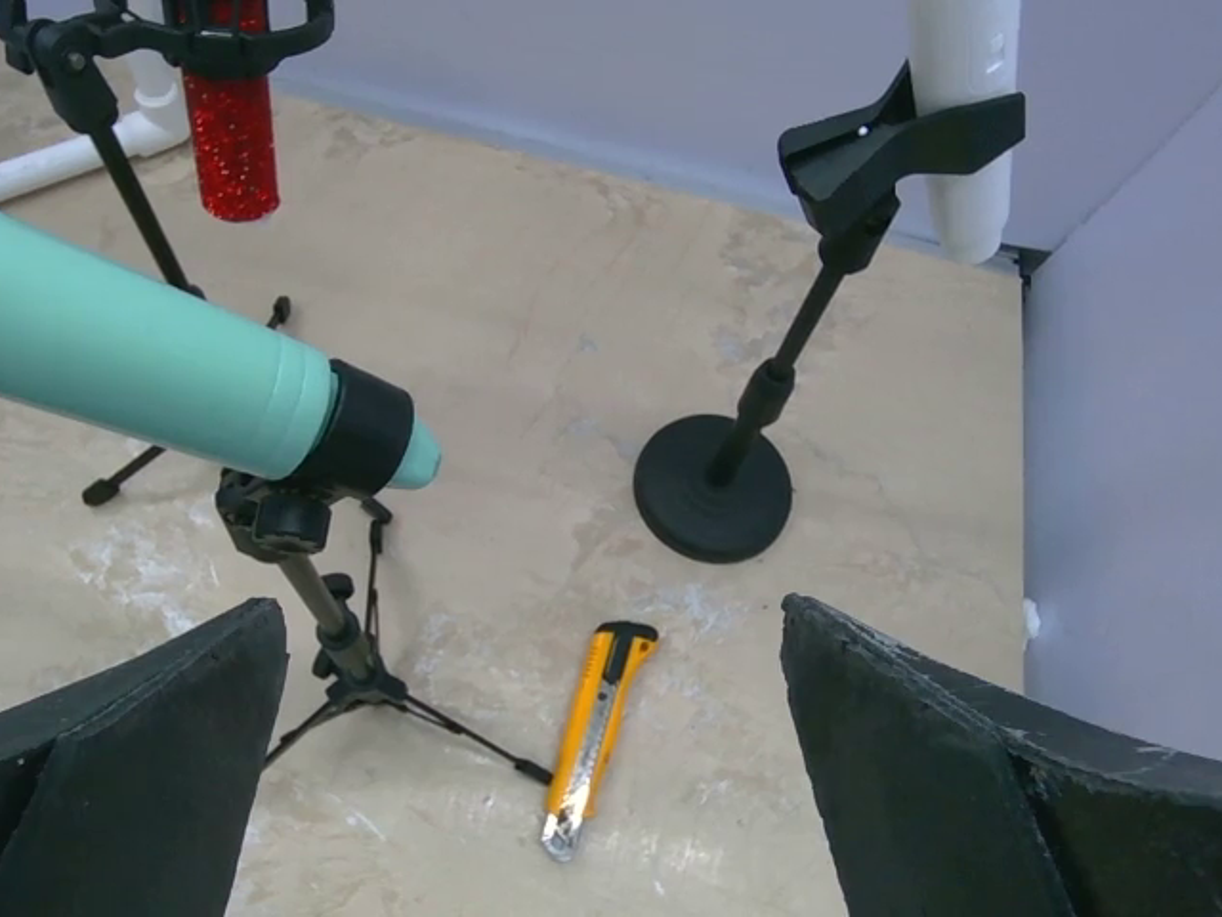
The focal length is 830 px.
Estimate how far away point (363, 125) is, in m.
0.719
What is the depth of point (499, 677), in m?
0.516
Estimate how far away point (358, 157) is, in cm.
70.1
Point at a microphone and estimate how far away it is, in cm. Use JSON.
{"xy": [953, 37], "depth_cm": 26.8}
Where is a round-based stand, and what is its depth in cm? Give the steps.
Pixel: (716, 524)
Endpoints: (643, 453), (781, 526)
Size in the image = √((781 − 643)² + (526 − 453)²) = 156 px
Real size ≈ 10.6 cm
Distance = focal length × real size / size in the image = 830 × 10.6 / 156 = 56.4 cm
